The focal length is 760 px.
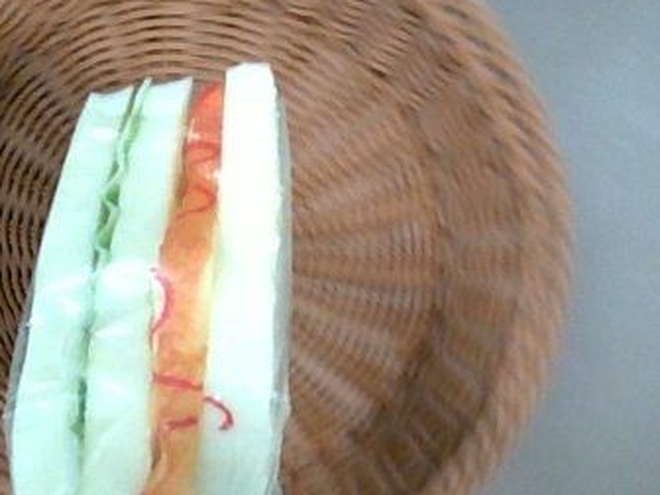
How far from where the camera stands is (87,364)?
0.416 feet

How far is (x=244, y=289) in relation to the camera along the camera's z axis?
5.36 inches

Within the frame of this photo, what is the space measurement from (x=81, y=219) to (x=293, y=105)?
0.606 feet

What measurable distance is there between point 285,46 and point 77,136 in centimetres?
16.7

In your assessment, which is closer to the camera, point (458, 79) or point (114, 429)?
point (114, 429)

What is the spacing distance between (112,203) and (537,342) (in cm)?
19.5

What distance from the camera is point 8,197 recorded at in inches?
12.69

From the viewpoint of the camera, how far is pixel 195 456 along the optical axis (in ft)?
0.400

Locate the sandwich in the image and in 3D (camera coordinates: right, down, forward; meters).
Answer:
[158,393], at (-0.029, 0.025, 0.125)

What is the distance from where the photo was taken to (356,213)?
0.328 metres

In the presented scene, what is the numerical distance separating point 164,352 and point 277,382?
21mm

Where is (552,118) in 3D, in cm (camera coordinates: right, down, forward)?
(9.3, -5.4, 33.6)

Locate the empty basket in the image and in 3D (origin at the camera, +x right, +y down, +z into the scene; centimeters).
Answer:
[413,158], at (3.4, -3.7, 32.3)

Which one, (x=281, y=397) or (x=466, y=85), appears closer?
(x=281, y=397)

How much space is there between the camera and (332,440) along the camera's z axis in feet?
1.140

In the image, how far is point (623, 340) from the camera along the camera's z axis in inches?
14.01

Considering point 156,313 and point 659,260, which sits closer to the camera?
point 156,313

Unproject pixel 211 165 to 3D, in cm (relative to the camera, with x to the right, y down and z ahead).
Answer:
(-2.4, -1.6, 15.3)

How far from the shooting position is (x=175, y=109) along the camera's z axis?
163 millimetres
